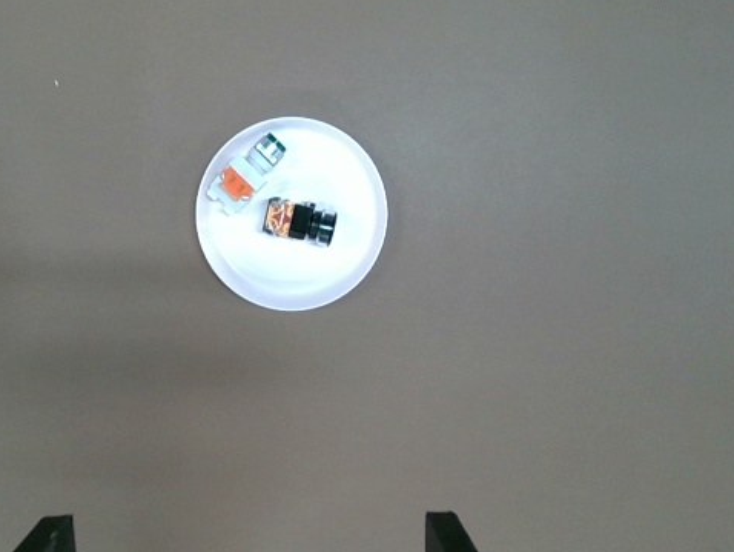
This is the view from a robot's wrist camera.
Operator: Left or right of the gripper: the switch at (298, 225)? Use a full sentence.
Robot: Relative to the gripper, the switch at (298, 225) is on the right.
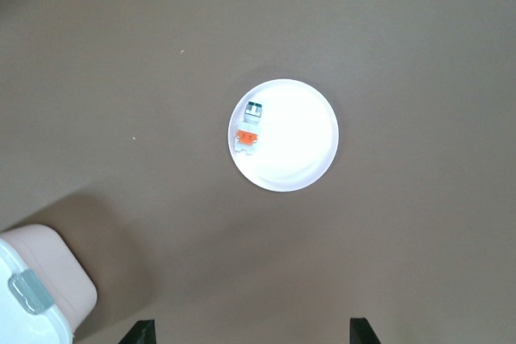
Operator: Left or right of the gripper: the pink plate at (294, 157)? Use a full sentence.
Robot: Relative to the gripper, the pink plate at (294, 157) is on the right.
